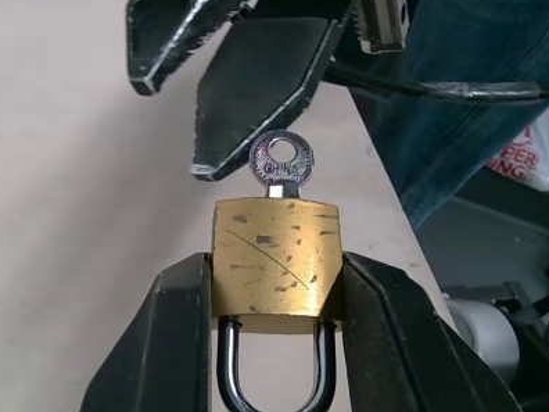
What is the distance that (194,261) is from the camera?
9.4 centimetres

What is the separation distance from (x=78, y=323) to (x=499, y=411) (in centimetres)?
16.5

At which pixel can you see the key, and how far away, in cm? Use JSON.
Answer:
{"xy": [280, 161], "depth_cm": 10.7}

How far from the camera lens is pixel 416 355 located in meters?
0.070

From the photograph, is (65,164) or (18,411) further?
(65,164)

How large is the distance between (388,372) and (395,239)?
0.201 meters

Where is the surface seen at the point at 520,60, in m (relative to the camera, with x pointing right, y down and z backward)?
(0.210, -0.124, -0.493)

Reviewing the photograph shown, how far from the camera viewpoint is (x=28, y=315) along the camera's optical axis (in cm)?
19.3

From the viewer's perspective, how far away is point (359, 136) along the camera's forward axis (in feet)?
1.045

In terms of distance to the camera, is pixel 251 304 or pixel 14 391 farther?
pixel 14 391

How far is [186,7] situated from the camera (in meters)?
0.097

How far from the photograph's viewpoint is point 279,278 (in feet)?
0.303

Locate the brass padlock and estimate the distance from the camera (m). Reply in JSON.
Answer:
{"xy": [277, 258], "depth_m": 0.094}

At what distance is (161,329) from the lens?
74 mm

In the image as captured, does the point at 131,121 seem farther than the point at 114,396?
Yes

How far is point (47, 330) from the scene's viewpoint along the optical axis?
191 millimetres

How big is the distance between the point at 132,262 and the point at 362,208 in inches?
4.67

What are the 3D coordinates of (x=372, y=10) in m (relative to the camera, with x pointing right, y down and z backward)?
(0.027, -0.055, -0.160)
